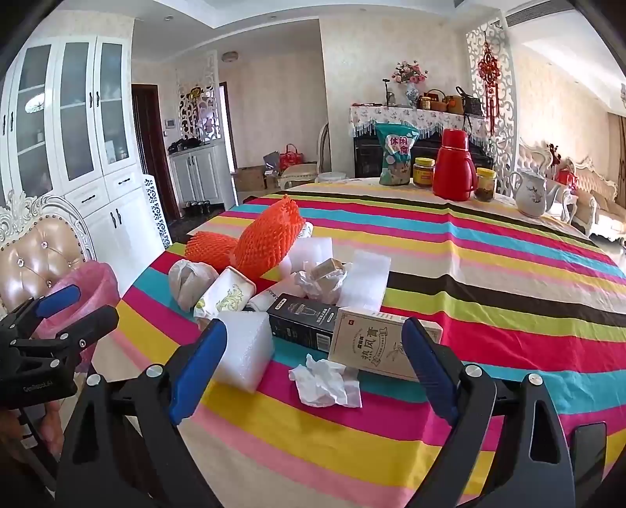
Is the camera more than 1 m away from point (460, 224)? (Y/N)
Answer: N
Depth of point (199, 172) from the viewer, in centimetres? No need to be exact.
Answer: 290 cm
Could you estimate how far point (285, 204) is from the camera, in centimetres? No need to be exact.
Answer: 32 cm
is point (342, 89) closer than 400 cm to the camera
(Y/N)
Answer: Y
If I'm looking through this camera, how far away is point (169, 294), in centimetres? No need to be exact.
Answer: 36 cm
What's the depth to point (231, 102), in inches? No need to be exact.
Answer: 138 in
